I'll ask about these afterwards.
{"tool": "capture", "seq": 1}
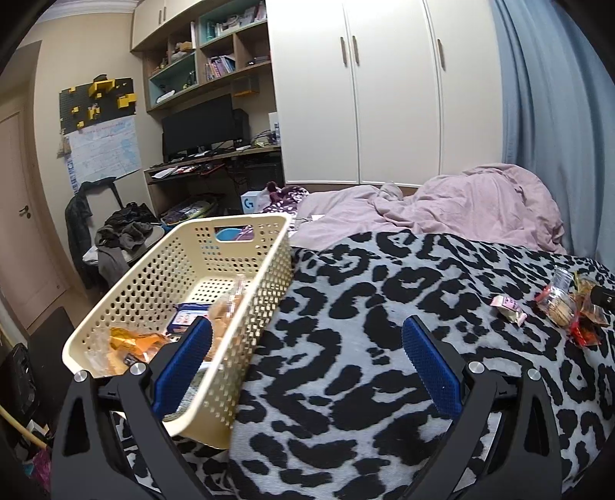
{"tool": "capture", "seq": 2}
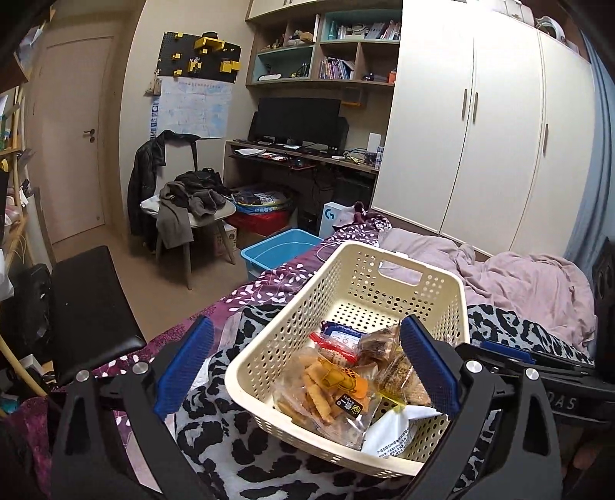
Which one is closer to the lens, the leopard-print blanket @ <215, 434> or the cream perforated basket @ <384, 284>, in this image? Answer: the leopard-print blanket
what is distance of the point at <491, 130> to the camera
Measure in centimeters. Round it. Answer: 82 centimeters
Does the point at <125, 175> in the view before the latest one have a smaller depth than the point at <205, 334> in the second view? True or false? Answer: false
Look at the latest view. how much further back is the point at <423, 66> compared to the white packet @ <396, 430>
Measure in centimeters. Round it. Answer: 75 centimeters
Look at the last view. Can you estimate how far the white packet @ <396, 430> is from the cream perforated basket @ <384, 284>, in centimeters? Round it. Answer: 24 centimeters
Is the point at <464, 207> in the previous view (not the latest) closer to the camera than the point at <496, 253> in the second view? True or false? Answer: true
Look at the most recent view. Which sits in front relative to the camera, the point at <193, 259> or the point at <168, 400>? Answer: the point at <168, 400>
